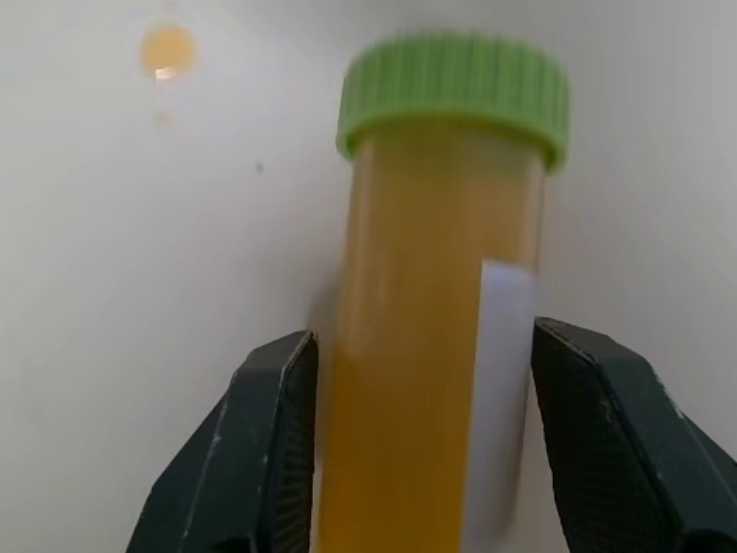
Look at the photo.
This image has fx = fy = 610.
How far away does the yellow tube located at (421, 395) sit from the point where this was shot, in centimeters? 8.0
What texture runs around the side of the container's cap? Vertical ridges
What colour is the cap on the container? Light green
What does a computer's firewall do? It monitors network traffic and blocks connections that aren't allowed.
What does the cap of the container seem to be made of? The cap seems to be made of plastic.
